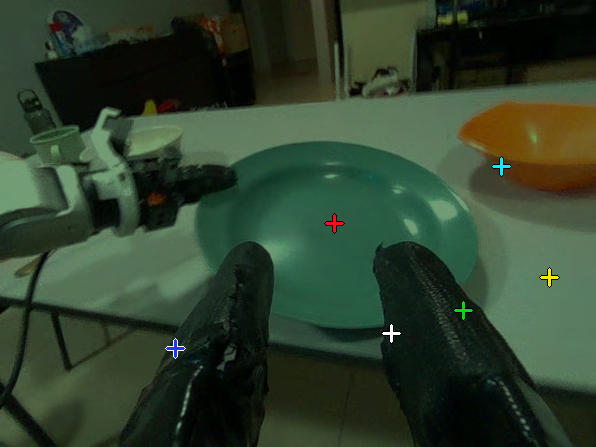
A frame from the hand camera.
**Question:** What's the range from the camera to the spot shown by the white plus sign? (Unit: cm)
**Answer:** 7.5 cm.

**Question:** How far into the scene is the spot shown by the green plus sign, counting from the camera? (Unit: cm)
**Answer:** 6.6 cm.

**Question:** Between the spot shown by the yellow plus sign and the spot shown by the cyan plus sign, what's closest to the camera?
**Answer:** The spot shown by the yellow plus sign.

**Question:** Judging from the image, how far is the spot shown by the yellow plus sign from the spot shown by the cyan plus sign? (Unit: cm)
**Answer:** 13.4 cm.

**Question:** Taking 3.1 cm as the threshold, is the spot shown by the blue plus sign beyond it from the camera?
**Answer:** Yes.

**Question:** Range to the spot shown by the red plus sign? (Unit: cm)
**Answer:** 34.0 cm.

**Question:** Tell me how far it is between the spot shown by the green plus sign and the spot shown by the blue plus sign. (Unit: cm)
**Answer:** 4.9 cm.

